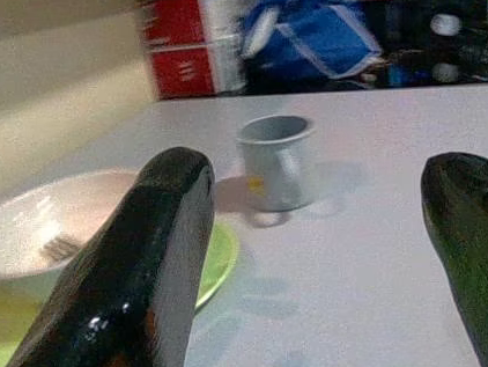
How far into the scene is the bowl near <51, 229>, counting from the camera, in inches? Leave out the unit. 15.9
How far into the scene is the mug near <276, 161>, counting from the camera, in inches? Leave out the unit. 17.1
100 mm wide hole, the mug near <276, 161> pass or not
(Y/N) Y
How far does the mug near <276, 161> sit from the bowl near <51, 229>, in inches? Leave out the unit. 8.1
